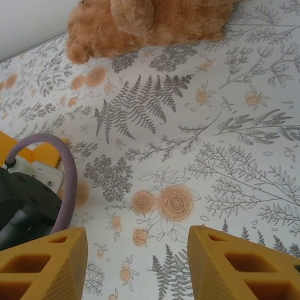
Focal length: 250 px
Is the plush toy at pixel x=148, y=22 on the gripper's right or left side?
right
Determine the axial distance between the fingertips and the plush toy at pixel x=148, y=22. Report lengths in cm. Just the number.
22.3
